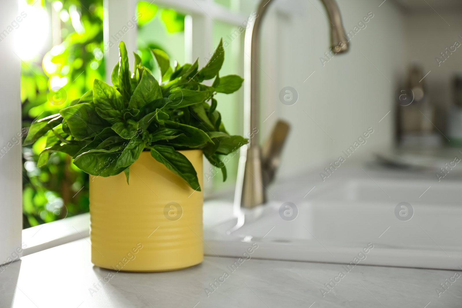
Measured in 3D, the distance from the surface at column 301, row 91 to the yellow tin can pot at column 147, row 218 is 98.1 cm.
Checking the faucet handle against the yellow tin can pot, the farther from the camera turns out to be the faucet handle.
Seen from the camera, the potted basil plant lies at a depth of 67.1 cm.
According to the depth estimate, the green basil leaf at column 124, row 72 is 67.0 cm from the camera.
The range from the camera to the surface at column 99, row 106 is 65.9 cm.
